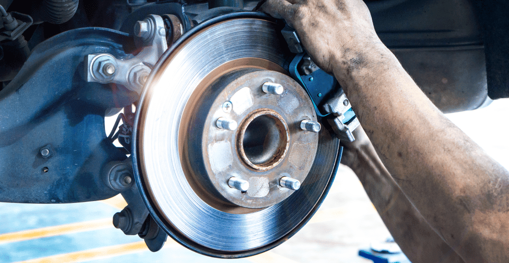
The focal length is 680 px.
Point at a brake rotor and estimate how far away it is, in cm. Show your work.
Position in the image: (228, 142)
Endpoints: (218, 18), (241, 256)
Span in pixels = √((241 - 218)² + (256 - 18)²) = 239 px
Physical span ≈ 27.0 cm
Distance from the camera = focal length · physical span / span in pixels = 680 · 27.0 / 239 = 76.8 cm
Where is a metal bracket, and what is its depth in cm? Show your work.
Position in the image: (135, 65)
Endpoints: (87, 81), (165, 31)
Span in pixels = √((165 - 87)² + (81 - 31)²) = 93 px
Physical span ≈ 11.0 cm
Distance from the camera = focal length · physical span / span in pixels = 680 · 11.0 / 93 = 80.4 cm
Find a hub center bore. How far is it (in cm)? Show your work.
Position in the image: (263, 140)
Endpoints: (256, 170), (269, 109)
Span in pixels = √((269 - 256)² + (170 - 109)²) = 62 px
Physical span ≈ 7.2 cm
Distance from the camera = focal length · physical span / span in pixels = 680 · 7.2 / 62 = 79.0 cm
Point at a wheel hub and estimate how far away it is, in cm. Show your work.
Position in the image: (247, 140)
Endpoints: (215, 207), (279, 73)
Span in pixels = √((279 - 215)² + (207 - 73)²) = 148 px
Physical span ≈ 16.7 cm
Distance from the camera = focal length · physical span / span in pixels = 680 · 16.7 / 148 = 76.7 cm
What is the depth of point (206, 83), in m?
0.767
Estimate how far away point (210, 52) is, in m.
0.762
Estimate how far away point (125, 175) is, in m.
0.856
